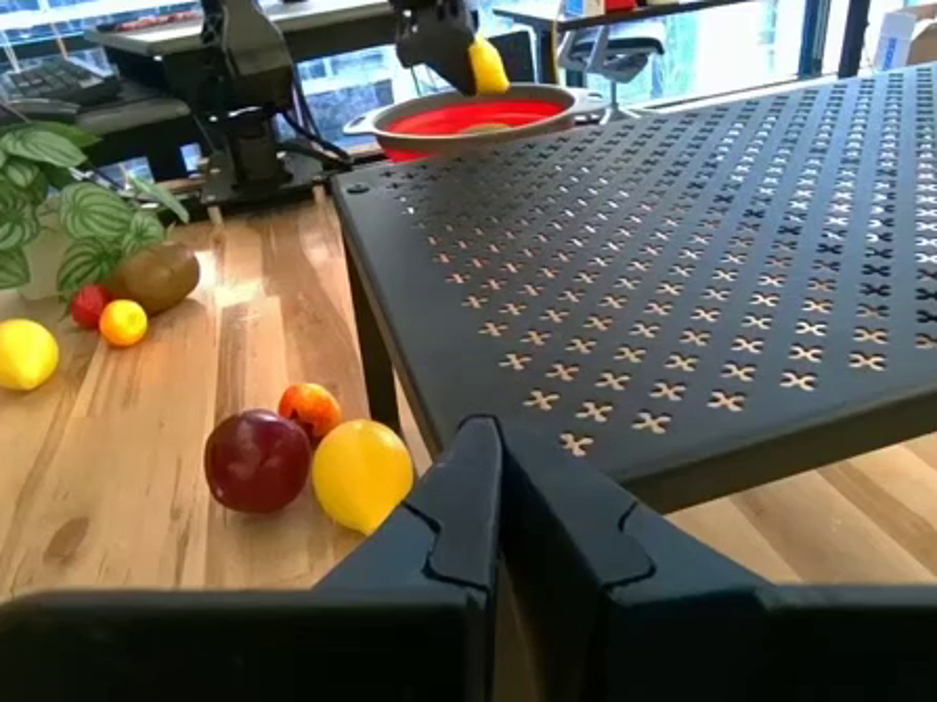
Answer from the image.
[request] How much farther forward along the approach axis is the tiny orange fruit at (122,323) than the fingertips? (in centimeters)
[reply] Around 36.1 cm forward.
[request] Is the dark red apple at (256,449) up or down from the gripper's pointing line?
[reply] To aim directly at the dark red apple at (256,449), the end effector must shift, in its own frame, down.
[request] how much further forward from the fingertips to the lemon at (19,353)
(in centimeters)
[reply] About 31.3 cm.
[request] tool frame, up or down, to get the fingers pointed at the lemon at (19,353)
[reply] For pointing at the lemon at (19,353), the required vertical shift in the gripper frame is down.
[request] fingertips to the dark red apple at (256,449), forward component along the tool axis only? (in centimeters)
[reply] Approximately 16.6 cm.
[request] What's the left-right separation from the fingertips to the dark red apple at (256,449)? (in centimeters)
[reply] Roughly 9.3 cm to the left for the dark red apple at (256,449).
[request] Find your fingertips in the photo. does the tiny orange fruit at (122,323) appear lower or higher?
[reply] The tiny orange fruit at (122,323) is higher in the photo.
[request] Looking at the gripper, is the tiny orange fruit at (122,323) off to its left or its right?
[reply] Going by the photo, left.
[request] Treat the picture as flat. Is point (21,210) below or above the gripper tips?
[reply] Point (21,210) appears above the gripper tips in the picture.
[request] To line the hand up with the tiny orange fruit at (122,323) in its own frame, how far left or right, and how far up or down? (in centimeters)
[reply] The in-plane displacement from the gripper axis to the tiny orange fruit at (122,323) amounts to 24.2 cm to the left and 11.3 cm down.
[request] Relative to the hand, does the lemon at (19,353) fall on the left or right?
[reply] Left, that's it.
